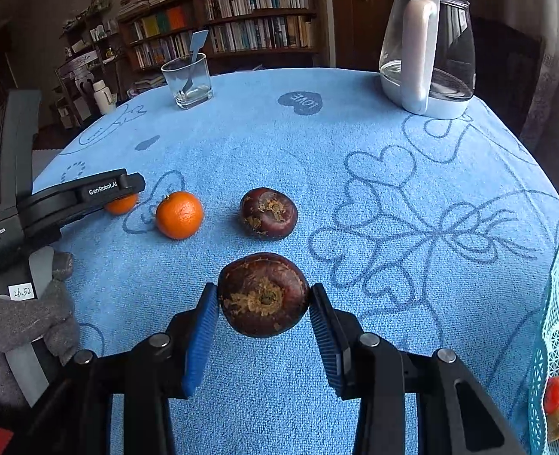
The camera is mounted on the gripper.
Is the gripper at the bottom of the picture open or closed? Partly open, around an object
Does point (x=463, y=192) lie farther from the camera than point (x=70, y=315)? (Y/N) Y
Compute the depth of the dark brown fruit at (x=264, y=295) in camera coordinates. Along the camera's viewing axis, the dark brown fruit at (x=264, y=295) is 11.1 centimeters out.
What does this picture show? A table with a blue patterned cloth holds round dark brown and orange fruits, a glass and a clear pitcher, with black robot grippers reaching in and bookshelves behind.
